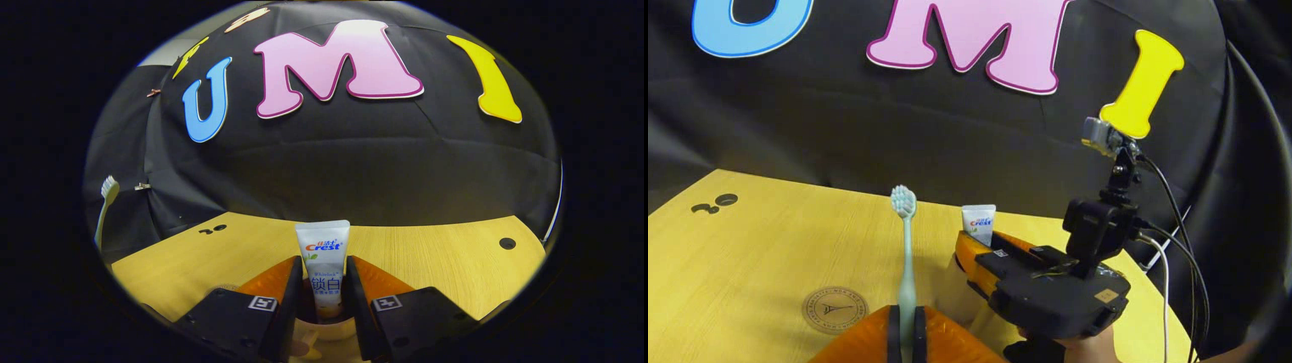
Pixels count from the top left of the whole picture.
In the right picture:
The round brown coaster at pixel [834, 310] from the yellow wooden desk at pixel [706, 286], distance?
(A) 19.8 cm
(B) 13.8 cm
A
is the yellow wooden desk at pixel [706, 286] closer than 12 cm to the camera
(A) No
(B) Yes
A
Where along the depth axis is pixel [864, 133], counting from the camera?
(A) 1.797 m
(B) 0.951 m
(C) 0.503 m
C
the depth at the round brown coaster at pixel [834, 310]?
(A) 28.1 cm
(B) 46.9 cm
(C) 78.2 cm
A
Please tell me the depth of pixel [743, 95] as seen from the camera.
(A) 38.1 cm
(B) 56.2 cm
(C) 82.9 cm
A
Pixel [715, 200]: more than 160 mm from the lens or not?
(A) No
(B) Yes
B
